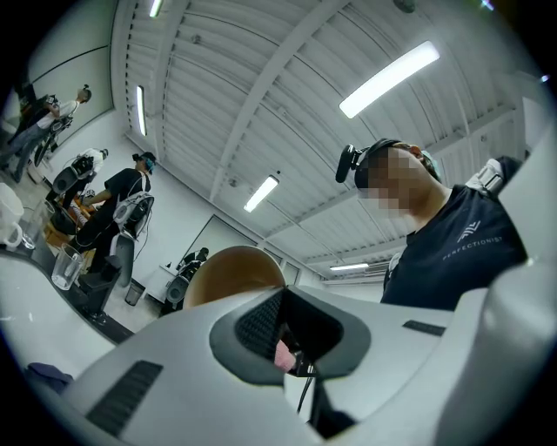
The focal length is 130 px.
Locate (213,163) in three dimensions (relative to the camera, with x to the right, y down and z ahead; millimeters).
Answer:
(-1449, -1278, 2556)

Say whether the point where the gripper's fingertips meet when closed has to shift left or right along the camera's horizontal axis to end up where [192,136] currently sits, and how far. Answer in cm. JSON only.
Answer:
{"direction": "left", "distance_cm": 178.7}

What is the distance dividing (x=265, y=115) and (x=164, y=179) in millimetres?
3417

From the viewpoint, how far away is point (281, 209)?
9.950 feet

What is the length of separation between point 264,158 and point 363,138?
1.55 meters

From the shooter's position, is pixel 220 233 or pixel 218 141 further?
pixel 220 233

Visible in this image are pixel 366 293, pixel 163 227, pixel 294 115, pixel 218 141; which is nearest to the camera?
pixel 294 115

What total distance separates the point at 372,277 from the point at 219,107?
5365 mm

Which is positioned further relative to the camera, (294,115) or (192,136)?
(192,136)

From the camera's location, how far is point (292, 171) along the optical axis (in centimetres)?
213.6

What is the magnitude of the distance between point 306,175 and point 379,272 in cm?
342.4

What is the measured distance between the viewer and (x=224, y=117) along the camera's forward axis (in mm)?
1680

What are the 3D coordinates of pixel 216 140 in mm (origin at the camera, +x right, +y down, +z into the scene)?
(-1189, -1515, 2084)

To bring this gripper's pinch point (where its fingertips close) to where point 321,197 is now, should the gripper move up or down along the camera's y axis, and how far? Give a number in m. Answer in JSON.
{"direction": "up", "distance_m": 0.508}

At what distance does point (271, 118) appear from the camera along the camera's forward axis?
1.55m

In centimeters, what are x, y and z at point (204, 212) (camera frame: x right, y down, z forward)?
(-216.9, -24.9, 344.5)

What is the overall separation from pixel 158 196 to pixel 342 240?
16.442 ft

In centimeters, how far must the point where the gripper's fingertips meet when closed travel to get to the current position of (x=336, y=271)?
505.4

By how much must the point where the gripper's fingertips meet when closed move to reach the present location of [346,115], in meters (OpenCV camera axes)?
(0.655, -1.109, 0.896)

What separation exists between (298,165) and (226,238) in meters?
2.85

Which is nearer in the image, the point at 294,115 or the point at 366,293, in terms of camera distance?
the point at 294,115

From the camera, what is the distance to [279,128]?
64.30 inches

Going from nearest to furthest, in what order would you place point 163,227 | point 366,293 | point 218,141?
point 218,141 → point 163,227 → point 366,293

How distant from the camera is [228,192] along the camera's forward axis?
3.17 m

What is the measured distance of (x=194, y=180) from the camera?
325.9 centimetres

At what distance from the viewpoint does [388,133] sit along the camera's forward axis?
46.11 inches

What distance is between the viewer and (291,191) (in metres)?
2.50
